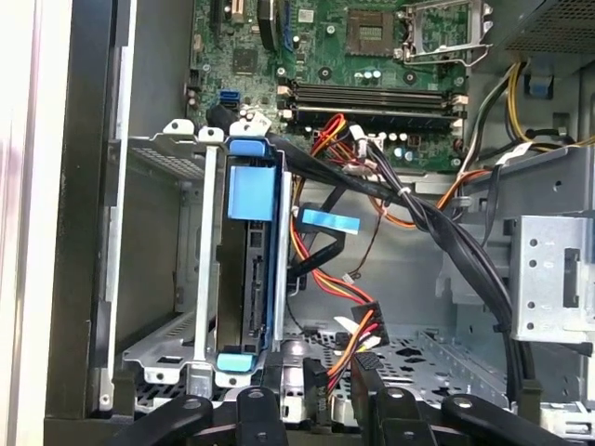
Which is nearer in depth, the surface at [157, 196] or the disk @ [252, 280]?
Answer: the disk @ [252, 280]
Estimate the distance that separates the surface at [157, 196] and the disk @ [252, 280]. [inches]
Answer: 5.3 in
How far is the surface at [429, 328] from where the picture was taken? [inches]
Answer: 13.2 in
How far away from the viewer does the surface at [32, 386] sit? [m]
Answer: 0.340 m
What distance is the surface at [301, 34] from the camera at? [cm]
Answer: 32.6 cm
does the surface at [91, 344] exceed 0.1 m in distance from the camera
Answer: yes
